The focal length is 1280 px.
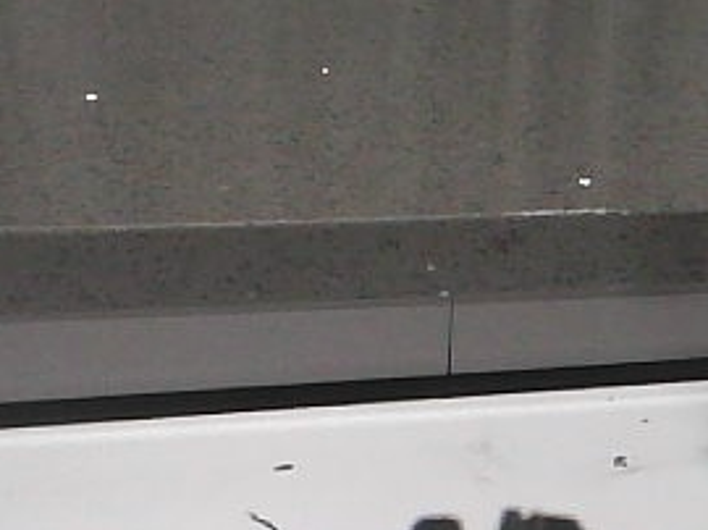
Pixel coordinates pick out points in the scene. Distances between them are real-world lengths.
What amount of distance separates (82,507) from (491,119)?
0.276m

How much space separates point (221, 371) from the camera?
0.589m

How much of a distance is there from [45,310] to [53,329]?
0.037ft

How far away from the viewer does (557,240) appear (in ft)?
1.835

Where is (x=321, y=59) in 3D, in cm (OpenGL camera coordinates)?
(-1.8, 11.5, -73.4)

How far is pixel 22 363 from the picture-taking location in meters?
0.576

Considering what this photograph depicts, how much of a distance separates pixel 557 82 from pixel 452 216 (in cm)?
18.3

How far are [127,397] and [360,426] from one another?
0.349 feet

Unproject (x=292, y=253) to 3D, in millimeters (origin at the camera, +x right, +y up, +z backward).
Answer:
(-26, 5, -553)

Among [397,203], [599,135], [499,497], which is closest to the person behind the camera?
[499,497]

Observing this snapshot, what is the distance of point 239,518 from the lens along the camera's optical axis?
52.3 centimetres

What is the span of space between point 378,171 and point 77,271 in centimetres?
14.0

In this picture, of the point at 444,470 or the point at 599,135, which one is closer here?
the point at 444,470

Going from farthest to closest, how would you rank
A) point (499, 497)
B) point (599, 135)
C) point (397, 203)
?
point (599, 135), point (397, 203), point (499, 497)

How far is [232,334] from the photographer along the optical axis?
579 mm

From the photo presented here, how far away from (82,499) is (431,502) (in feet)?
0.462

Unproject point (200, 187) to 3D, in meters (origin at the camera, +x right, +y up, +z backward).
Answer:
(-0.067, 0.034, -0.579)

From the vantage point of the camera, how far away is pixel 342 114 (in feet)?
2.165

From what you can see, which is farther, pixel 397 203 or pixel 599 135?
pixel 599 135

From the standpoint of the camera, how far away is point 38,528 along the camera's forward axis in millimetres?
520

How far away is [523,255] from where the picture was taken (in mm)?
562

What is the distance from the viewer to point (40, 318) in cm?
56.4
